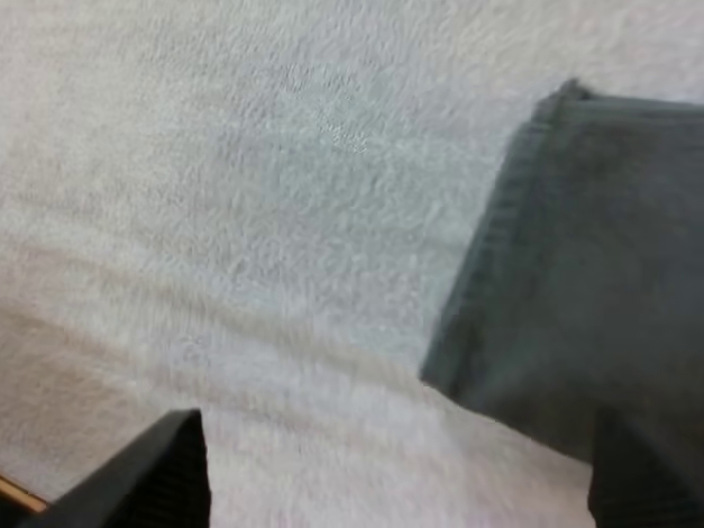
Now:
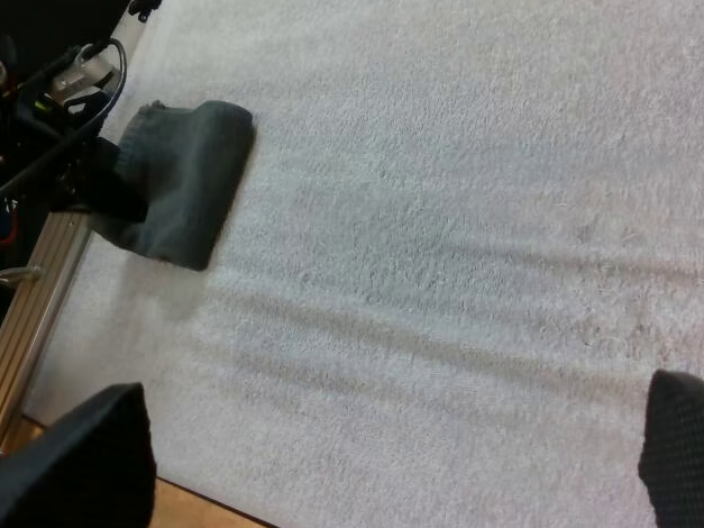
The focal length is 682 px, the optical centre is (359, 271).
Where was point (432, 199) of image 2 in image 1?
[414, 174]
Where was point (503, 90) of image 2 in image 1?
[513, 17]
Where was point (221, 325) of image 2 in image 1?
[131, 323]
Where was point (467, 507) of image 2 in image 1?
out of view
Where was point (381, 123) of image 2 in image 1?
[335, 51]
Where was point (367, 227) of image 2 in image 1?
[323, 206]
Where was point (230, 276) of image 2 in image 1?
[138, 256]
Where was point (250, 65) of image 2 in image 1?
out of view
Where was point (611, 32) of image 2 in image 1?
out of view
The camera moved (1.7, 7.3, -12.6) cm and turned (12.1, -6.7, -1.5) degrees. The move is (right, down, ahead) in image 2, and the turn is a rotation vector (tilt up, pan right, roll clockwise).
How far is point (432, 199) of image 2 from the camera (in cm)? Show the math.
Match in image 1: (414, 174)
Lens distortion: small
With the camera's turn undone = (414, 174) rotated by (-12.1, 6.7, 1.5) degrees = (496, 321)
Shift in y = 321 - 199 = 122 px
Pixels from centre = 321 - 271 = 50 px
Depth = (focal length * move down - pixels from centre * move ahead) / shift = (682 * 7.3 - 50 * (-12.6)) / 122 = (4978.6 - (-630)) / 122 = 5608.6 / 122 = 46.0 cm
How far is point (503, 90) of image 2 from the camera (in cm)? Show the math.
Match in image 1: (513, 17)
Lens distortion: small
With the camera's turn undone = (513, 17) rotated by (-12.1, 6.7, 1.5) degrees = (594, 171)
Shift in x = 594 - 503 = 91 px
Pixels from centre = 594 - 359 = 235 px
Depth = (focal length * move right - pixels from centre * move ahead) / shift = (682 * 1.7 - 235 * (-12.6)) / 91 = (1159.4 - (-2961)) / 91 = 4120.4 / 91 = 45.3 cm
